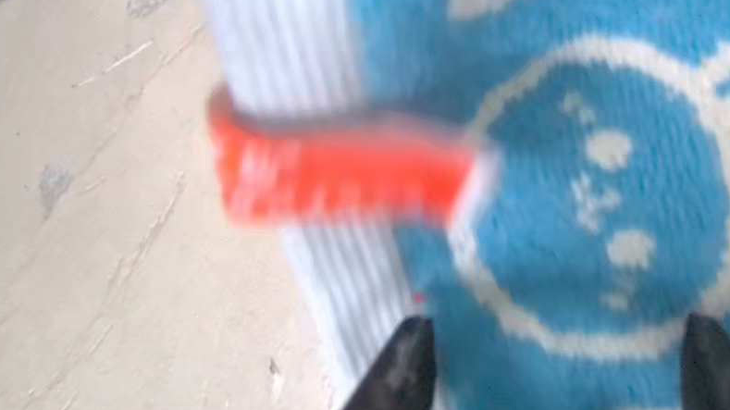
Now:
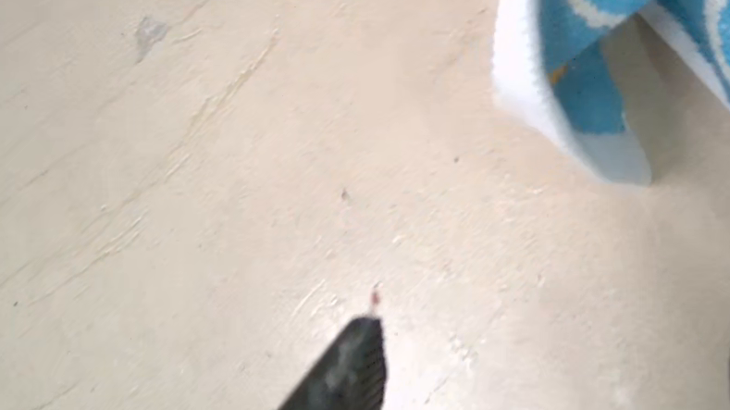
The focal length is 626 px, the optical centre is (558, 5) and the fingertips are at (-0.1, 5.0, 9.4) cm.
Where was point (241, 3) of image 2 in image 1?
[142, 143]
